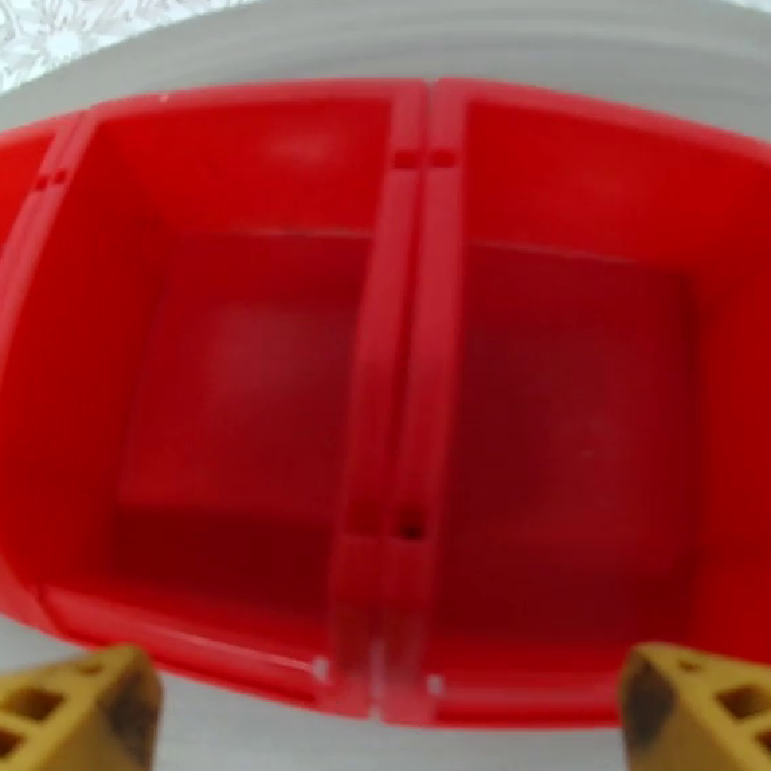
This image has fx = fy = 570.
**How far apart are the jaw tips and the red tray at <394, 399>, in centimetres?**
5.7cm

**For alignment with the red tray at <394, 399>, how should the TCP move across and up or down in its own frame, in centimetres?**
0.3cm left, then 3.3cm up

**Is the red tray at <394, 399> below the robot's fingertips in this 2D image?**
no

